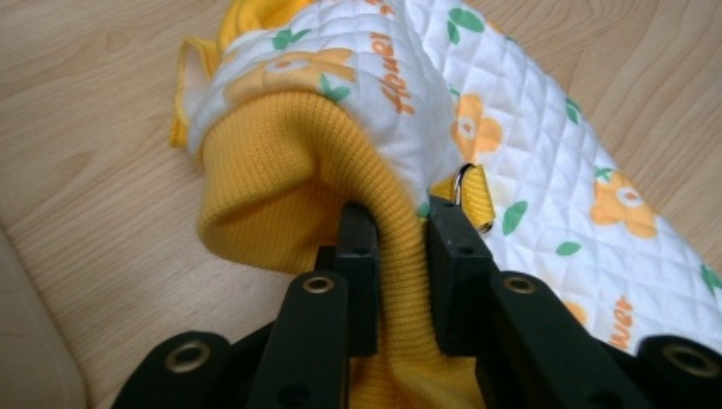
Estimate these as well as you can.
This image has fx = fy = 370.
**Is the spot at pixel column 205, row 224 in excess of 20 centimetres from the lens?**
No.

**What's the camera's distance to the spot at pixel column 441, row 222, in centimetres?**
8.7 centimetres.

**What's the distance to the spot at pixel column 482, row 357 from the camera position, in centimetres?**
7.4 centimetres.

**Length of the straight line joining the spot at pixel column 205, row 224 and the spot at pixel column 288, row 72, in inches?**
1.7 inches.

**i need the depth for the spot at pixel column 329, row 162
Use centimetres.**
9.0 centimetres.

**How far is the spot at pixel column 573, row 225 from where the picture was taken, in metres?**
0.136 metres.

